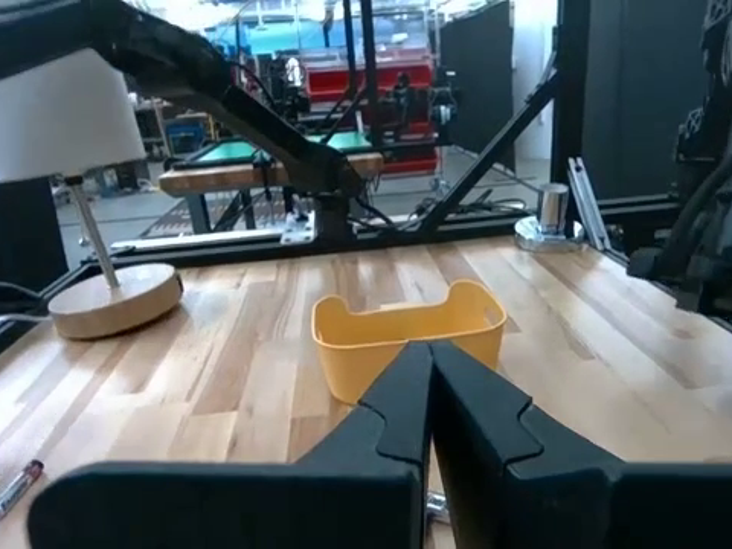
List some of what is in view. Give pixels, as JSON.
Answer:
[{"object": "yellow tray", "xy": [409, 343]}]

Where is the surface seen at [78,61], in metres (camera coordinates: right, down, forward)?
(-0.273, -0.203, 0.482)

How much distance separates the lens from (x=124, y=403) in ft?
1.41

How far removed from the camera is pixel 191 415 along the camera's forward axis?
40.6 cm

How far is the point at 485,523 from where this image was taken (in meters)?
0.07

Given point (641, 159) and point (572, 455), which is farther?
point (641, 159)

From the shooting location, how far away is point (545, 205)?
680 mm

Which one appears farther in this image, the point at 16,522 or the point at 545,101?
the point at 545,101

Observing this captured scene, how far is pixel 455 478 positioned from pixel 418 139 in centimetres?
222.1

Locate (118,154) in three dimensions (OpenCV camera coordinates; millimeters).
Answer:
(-253, -123, 517)

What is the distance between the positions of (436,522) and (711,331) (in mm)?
338

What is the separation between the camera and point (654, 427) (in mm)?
337

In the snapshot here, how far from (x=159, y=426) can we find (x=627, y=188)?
2.17 meters

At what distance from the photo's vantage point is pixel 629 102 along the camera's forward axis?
78.55 inches

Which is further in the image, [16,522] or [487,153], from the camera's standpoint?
[487,153]

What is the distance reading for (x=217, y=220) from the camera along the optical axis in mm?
1954

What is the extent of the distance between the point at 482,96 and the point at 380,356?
3.72 m

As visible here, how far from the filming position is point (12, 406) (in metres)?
0.44
